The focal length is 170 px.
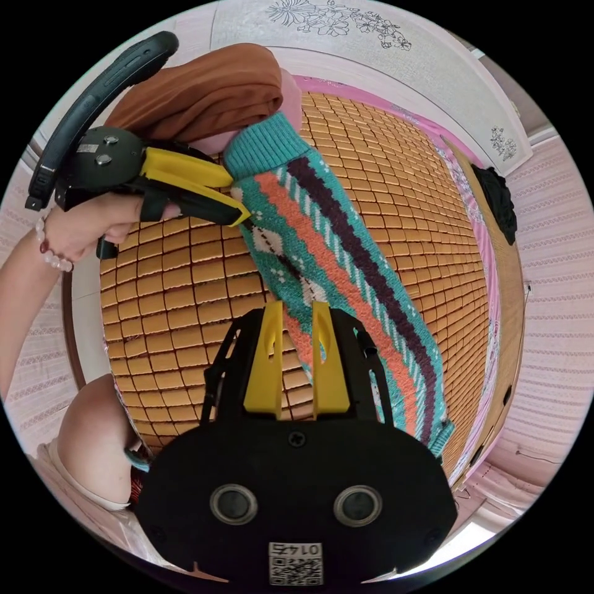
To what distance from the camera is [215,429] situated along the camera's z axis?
0.044 metres

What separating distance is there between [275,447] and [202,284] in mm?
169

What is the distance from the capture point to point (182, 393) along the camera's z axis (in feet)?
0.506

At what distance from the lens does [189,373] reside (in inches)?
6.25

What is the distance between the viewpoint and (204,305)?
168 millimetres

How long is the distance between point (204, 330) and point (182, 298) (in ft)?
0.137

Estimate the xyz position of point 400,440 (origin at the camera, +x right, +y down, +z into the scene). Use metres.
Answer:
(0.034, 0.046, 0.041)

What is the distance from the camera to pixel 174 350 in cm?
15.7

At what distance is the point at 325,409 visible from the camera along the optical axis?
0.058 meters

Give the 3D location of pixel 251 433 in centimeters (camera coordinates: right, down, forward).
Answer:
(-1.5, 4.1, 4.5)

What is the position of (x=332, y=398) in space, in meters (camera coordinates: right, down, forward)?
(0.014, 0.038, 0.062)

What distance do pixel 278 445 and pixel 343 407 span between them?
2.9 centimetres

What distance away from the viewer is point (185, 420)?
15.0 centimetres

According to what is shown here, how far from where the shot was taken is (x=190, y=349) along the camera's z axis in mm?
162

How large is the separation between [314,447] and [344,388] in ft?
0.095

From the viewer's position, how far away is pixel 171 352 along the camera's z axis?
15.6 centimetres
